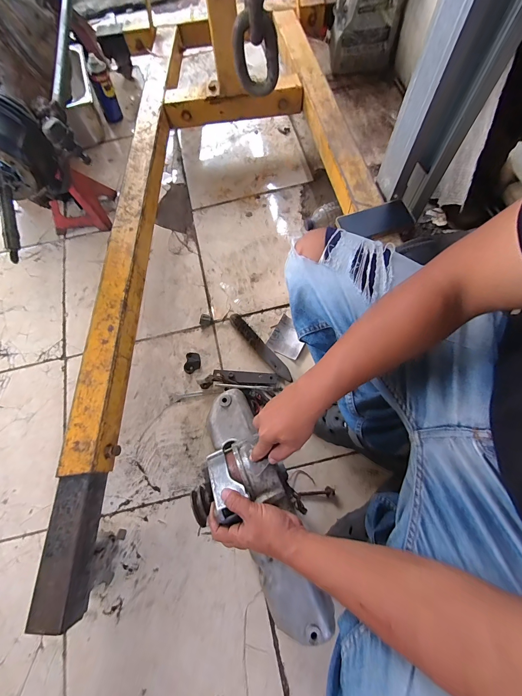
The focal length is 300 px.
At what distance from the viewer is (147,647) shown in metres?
0.596

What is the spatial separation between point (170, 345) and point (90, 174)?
70.4 cm

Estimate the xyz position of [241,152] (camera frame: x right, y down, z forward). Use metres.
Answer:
(-0.066, -0.668, 1.040)

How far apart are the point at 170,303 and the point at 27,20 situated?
28.43 inches

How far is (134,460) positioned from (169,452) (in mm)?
82

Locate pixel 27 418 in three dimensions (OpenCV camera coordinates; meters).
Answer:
(-0.585, 0.175, 0.762)

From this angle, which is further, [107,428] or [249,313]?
[249,313]

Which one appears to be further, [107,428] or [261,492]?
[107,428]

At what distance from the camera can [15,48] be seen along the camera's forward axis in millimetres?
706

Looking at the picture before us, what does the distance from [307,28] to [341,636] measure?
165.6cm

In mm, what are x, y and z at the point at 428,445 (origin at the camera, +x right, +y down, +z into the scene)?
(213, 124, 386)

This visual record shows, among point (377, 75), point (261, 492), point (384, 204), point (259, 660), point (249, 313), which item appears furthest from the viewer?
point (377, 75)

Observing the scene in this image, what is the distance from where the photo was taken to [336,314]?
44.7 cm

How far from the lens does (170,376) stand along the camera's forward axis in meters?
0.791

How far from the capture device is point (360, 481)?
0.671 metres

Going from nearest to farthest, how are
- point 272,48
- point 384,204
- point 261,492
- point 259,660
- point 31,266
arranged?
point 272,48, point 261,492, point 259,660, point 384,204, point 31,266

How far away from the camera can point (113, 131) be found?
45.05 inches

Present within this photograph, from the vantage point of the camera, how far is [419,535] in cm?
35.4

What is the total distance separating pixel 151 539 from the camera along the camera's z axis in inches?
26.00

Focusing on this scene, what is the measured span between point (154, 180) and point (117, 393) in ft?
1.907

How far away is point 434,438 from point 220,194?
0.924 meters

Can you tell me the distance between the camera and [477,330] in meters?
0.404

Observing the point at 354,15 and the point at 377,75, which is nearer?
the point at 354,15
